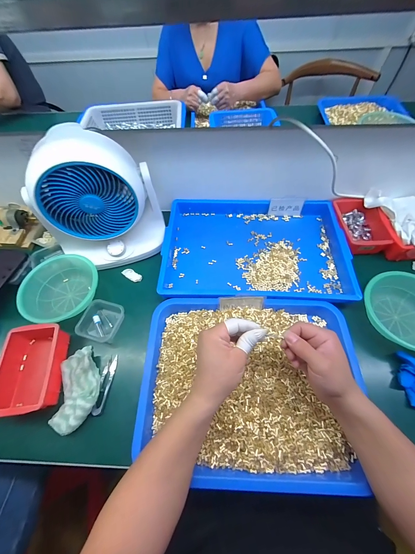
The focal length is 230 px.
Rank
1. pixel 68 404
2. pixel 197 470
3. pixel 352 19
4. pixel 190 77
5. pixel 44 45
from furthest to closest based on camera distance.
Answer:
1. pixel 352 19
2. pixel 44 45
3. pixel 190 77
4. pixel 68 404
5. pixel 197 470

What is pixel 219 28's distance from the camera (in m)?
0.811

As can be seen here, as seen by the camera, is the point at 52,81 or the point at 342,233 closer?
the point at 342,233

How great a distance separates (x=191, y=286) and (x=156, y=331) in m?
0.131

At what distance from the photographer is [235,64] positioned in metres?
0.865

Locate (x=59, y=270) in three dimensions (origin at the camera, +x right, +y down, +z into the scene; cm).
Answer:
(-36.3, -1.6, 55.8)

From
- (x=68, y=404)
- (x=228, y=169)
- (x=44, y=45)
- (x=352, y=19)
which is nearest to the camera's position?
(x=68, y=404)

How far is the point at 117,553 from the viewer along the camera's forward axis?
0.837 ft

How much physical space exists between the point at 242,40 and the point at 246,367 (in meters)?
1.100

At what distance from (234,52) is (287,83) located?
0.637 metres

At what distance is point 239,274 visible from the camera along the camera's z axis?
0.541 m

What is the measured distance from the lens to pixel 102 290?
52.6cm

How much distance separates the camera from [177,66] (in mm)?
898

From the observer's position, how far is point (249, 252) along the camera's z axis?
1.874 ft

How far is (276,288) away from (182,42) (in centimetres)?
99.2

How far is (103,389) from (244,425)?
26.4 centimetres

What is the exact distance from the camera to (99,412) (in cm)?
40.6

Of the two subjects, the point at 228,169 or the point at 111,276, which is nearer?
the point at 111,276

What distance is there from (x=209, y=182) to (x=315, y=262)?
14.11 inches

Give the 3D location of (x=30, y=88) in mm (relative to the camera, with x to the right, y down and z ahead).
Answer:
(-856, -913, 1099)

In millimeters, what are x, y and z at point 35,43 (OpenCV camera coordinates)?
(-776, -1051, 1022)

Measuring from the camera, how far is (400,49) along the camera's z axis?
1.318 meters

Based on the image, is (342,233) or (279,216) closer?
(342,233)
